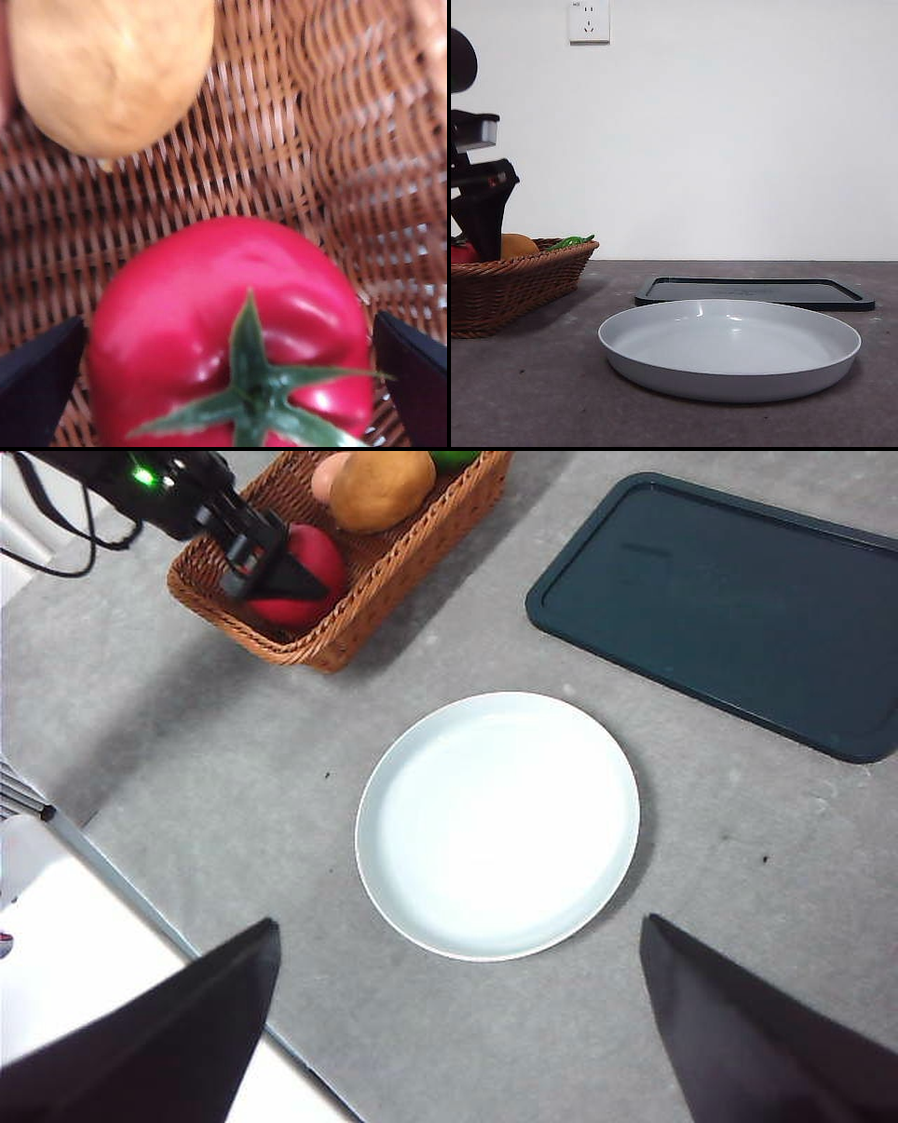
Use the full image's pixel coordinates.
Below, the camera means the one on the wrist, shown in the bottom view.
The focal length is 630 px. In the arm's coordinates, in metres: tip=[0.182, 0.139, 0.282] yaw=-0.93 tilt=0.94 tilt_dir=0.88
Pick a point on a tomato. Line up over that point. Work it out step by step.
Tomato: at (311, 569)
Spot straight below the gripper: (608, 1079)
Error right in the image ≈ -0.173 m
Error up in the image ≈ 0.347 m
Image right, in the arm's axes = (cos(yaw), sin(yaw)) = (cos(-0.93), sin(-0.93)) = (0.598, -0.802)
Image up, in the arm's axes = (-sin(yaw), cos(yaw)) = (0.802, 0.598)
Move = error right × image right + error up × image up = -0.173 × (0.598, -0.802) + 0.347 × (0.802, 0.598) = (0.175, 0.346) m
New position = tip + move = (0.182, 0.139) + (0.175, 0.346) = (0.357, 0.485) m
Length of the move = √(0.175² + 0.346²) = 0.388 m
Lined up before the move (within 0.02 m)? 0.388 ≥ 0.02, so no
